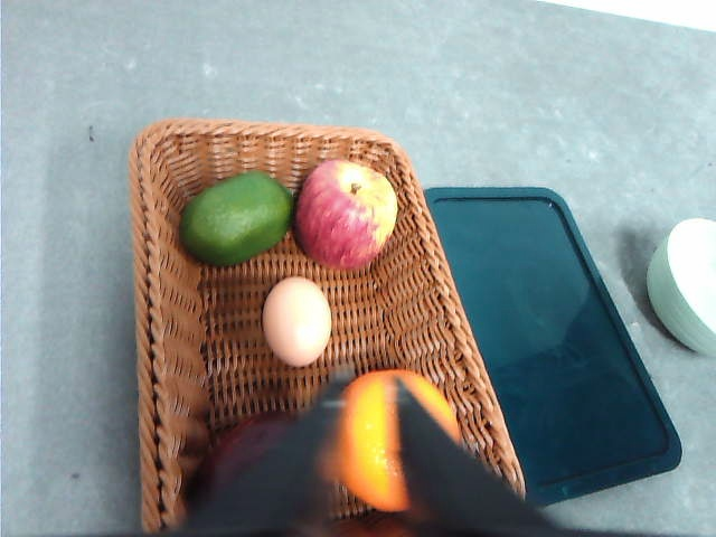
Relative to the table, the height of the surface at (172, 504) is 6.4 centimeters.
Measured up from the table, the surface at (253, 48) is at 0.0 centimeters.
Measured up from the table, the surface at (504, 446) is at 6.3 centimeters.
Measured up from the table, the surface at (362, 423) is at 6.6 centimeters.
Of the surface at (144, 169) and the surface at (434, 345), the surface at (144, 169) is higher.
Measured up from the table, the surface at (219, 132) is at 6.4 centimeters.
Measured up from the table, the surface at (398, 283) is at 3.0 centimeters.
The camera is 33.7 centimeters above the table.
